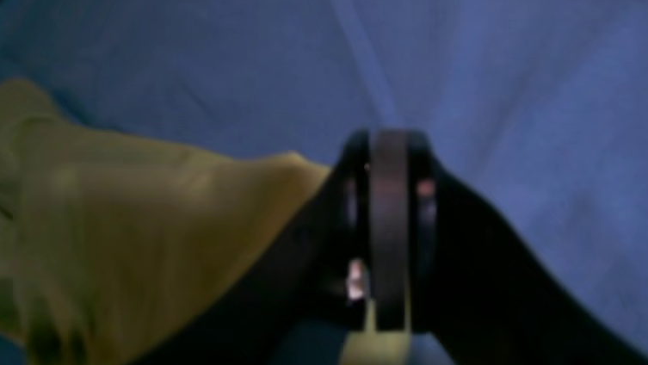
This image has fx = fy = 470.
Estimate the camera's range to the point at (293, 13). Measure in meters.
0.274 meters from the camera.
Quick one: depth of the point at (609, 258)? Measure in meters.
The point at (609, 258) sits about 0.166 meters away.
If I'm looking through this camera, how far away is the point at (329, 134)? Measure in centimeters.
Somewhere near 24.3 centimeters.
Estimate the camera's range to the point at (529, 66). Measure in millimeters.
199 millimeters.
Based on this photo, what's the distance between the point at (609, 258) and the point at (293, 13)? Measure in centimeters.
Roughly 20.8 centimeters.
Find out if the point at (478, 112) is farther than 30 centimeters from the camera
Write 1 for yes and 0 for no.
0
